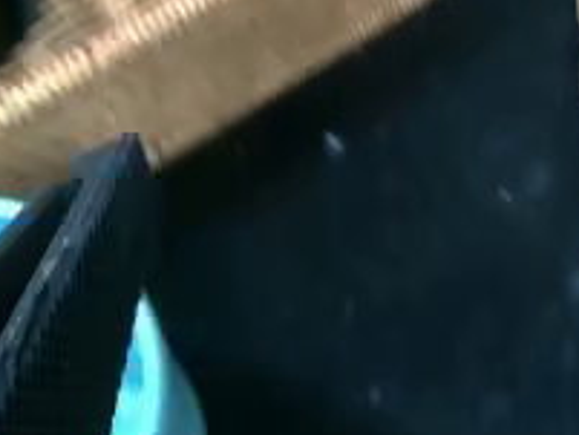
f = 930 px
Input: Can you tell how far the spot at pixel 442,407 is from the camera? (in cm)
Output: 26.3 cm.
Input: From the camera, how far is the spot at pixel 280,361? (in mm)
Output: 271 mm.
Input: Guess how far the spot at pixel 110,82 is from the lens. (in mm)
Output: 247 mm.
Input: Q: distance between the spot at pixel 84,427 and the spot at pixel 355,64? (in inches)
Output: 8.7 in.
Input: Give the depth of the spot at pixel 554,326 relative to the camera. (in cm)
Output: 26.9 cm.
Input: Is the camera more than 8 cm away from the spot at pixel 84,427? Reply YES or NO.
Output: YES.
